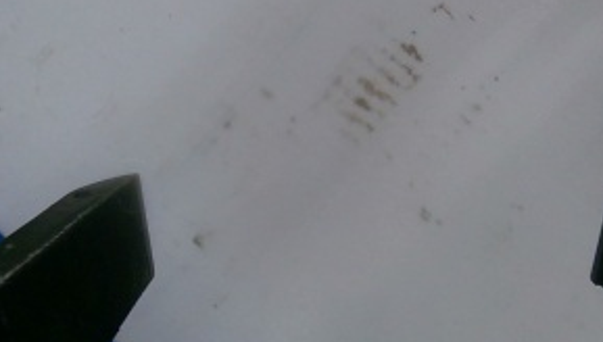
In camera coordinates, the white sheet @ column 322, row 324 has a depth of 11.2 in.
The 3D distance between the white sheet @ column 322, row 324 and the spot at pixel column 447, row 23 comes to 8.1 in.
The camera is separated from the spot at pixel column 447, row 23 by 11.1 in.
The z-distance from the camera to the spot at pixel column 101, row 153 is 11.6 in.
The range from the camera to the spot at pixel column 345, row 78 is 11.2 in.
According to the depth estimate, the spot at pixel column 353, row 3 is 11.2 in from the camera.
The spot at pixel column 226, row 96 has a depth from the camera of 11.4 in.
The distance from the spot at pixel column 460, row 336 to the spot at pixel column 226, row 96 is 8.3 in.
